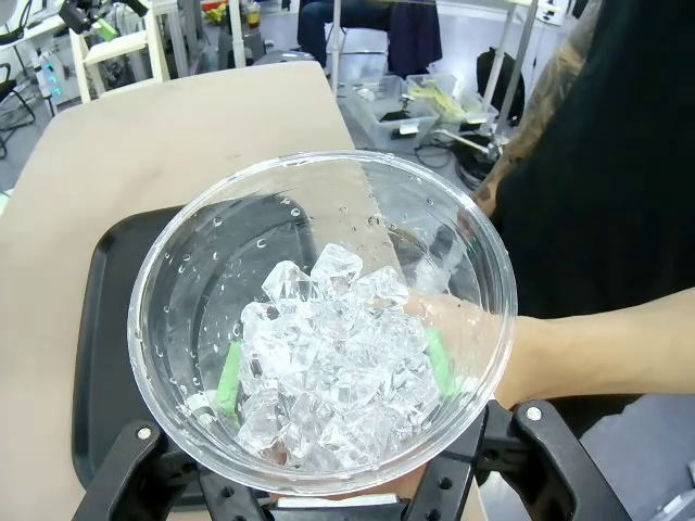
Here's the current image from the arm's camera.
<question>Estimate depth: point 89,73. Reply in plain English.</question>
<answer>Estimated at 126.5cm.</answer>
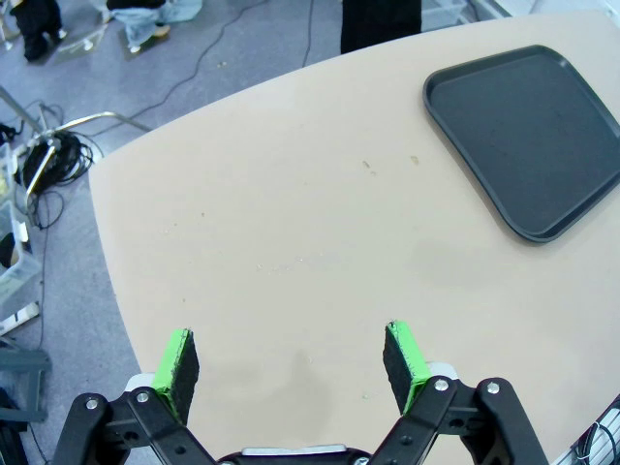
<question>Estimate depth: the black tray at 528,136. Reply in plain English.</question>
<answer>Estimated at 39.4cm.</answer>
